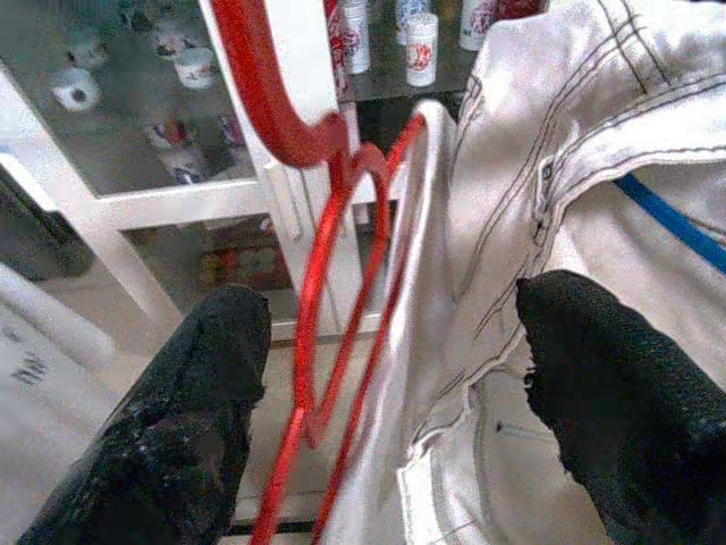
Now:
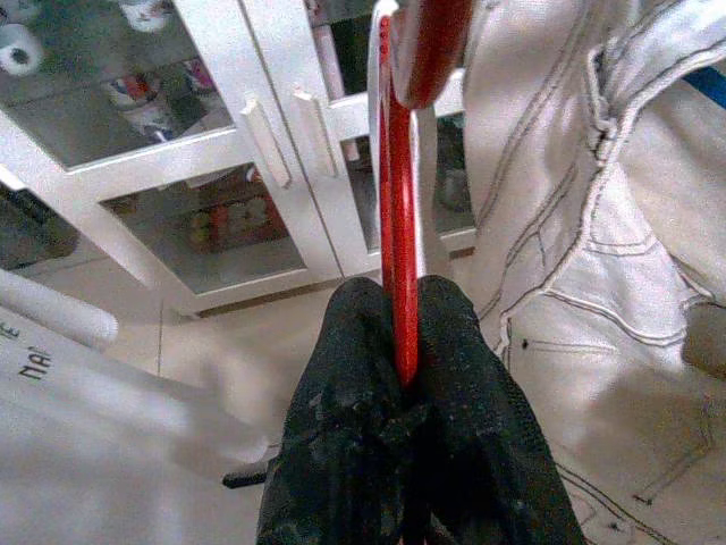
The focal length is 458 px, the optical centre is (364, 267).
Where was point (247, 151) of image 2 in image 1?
[265, 202]
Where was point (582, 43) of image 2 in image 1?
[541, 153]
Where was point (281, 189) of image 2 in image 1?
[292, 241]
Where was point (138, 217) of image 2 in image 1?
[154, 249]
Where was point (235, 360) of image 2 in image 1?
hidden
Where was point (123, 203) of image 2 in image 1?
[142, 235]
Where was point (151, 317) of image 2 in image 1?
[147, 348]
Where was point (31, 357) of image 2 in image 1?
[27, 361]
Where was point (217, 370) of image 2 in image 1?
hidden
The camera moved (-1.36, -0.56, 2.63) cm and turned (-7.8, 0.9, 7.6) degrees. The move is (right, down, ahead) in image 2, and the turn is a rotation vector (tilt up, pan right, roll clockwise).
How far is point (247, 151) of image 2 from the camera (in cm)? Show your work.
Same point in image 1: (265, 202)
Lens distortion: small
Corrected for the turn = (265, 202) rotated by (7.8, -0.9, -7.6) degrees = (242, 151)
Parallax in x = 242 − 247 = -5 px, too small to triangulate
Depth by eye ≈ 64.6 cm
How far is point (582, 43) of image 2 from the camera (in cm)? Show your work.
Same point in image 1: (541, 153)
Lens distortion: small
Corrected for the turn = (541, 153) rotated by (7.8, -0.9, -7.6) degrees = (520, 62)
Parallax in x = 520 − 582 = -62 px
Pixels from centre = 520 − 364 = 156 px
Depth = (focal length × move right − pixels from centre × move ahead) / parallax = (458 × (-1.36) − 156 × 2.63) / (-62) = (-622.88 − 410.28) / (-62) = -1033.16 / (-62) = 16.7 cm
